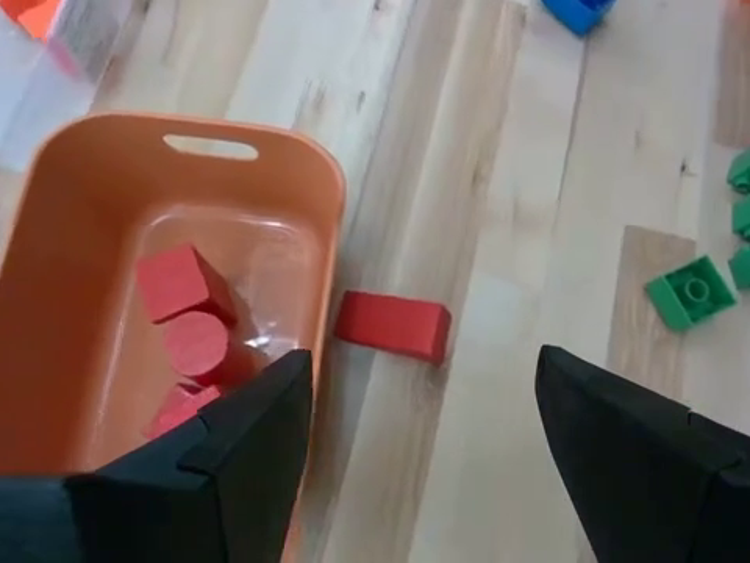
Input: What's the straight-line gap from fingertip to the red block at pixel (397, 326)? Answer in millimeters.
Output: 169mm
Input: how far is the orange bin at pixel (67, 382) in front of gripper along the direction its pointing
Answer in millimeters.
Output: 130mm
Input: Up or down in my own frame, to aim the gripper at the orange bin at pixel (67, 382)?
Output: down
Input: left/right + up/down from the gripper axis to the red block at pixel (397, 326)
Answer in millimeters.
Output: right by 1mm, then down by 60mm
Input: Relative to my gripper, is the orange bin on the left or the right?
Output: left
